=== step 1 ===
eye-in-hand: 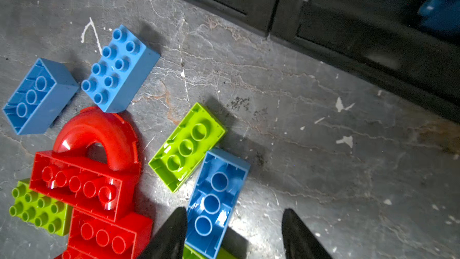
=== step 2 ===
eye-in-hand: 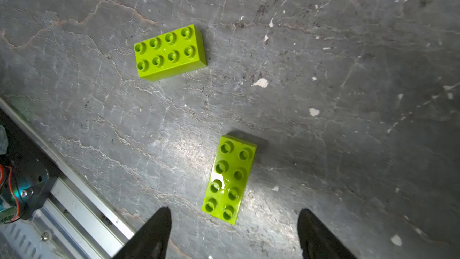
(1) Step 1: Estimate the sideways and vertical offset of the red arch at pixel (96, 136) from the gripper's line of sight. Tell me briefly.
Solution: Just 12.1 centimetres left and 0.4 centimetres up.
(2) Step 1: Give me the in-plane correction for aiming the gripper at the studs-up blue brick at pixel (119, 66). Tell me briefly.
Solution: Go 9.3 centimetres left and 5.8 centimetres up.
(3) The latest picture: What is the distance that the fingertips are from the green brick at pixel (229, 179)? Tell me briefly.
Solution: I'd put it at 5.0 centimetres.
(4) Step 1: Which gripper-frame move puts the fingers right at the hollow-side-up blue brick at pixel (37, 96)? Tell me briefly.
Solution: 18.0 centimetres left, 3.2 centimetres up and 9.1 centimetres forward, relative to the hand.
